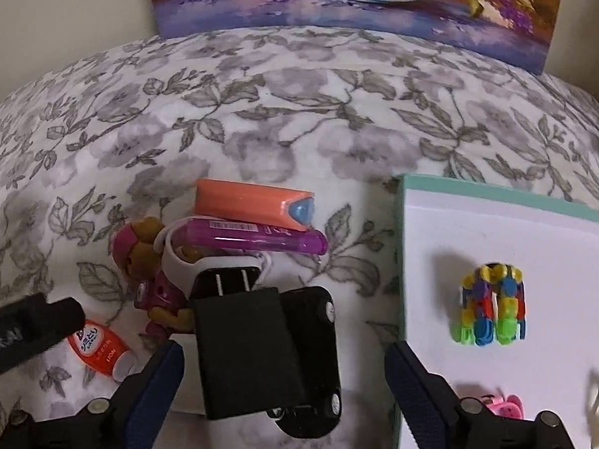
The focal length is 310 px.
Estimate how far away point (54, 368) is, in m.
0.17
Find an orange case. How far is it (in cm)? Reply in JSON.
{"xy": [251, 202], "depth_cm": 16.6}
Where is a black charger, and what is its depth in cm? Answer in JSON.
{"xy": [248, 344], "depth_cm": 11.5}
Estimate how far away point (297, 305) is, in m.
0.14
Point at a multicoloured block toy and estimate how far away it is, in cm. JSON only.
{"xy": [490, 312], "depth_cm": 12.8}
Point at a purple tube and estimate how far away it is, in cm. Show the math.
Location: (253, 237)
Opposite edges: (177, 229), (328, 247)
Size in the image = √((328 − 177)² + (247 − 229)²) = 152 px
Physical size ≈ 8.6 cm
Distance = focal length × physical size ÷ size in the image = 310 × 8.6 ÷ 152 = 17.5 cm
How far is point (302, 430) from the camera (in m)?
0.12
